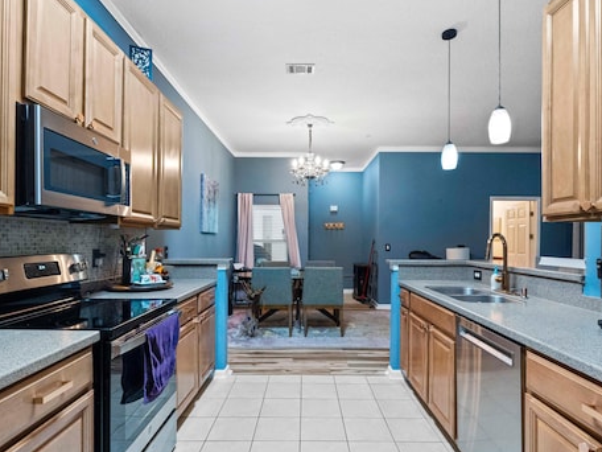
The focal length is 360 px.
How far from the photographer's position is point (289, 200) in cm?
715

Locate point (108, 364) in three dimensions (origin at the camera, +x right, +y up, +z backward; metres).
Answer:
(-0.72, -0.52, -1.34)

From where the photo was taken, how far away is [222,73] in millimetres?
3686

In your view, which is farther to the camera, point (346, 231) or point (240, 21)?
point (346, 231)

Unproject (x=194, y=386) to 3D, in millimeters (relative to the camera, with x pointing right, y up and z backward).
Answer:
(-757, -1147, -2534)

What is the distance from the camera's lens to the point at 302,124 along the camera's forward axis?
5301 millimetres

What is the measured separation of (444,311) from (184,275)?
2.24 meters

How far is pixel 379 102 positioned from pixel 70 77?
3.51m

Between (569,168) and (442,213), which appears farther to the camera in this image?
(442,213)

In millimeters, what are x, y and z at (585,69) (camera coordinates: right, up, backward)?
(1123, 615, -1432)

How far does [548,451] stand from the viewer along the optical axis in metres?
1.19

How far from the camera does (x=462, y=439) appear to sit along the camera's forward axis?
1.90 m

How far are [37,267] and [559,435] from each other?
2.25 m

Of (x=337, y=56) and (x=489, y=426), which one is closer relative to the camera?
(x=489, y=426)

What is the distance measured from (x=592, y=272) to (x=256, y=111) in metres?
4.04

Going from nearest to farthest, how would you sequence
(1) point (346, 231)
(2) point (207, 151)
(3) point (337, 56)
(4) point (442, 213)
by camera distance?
(3) point (337, 56) → (2) point (207, 151) → (4) point (442, 213) → (1) point (346, 231)

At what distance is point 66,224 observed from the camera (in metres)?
2.15

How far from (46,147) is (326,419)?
2247 millimetres

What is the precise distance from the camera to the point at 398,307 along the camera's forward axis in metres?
3.27

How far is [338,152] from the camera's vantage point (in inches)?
273

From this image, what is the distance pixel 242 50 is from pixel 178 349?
2.53 m

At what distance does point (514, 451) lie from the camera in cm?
141

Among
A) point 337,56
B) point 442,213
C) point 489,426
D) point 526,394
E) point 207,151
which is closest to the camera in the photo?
point 526,394
